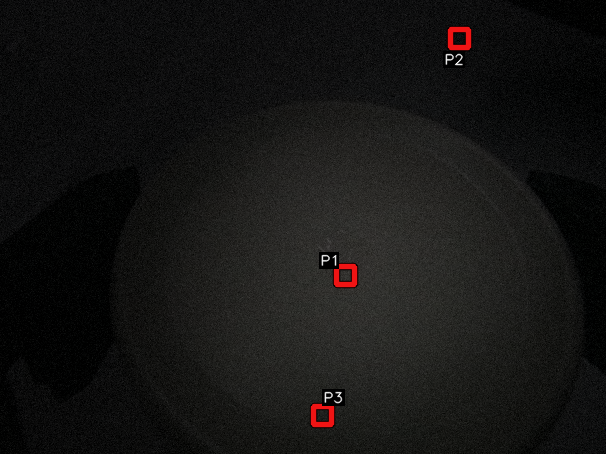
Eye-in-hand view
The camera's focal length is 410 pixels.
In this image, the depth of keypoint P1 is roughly 2.8 in.
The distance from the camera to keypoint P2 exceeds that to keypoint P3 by 6.8 in.
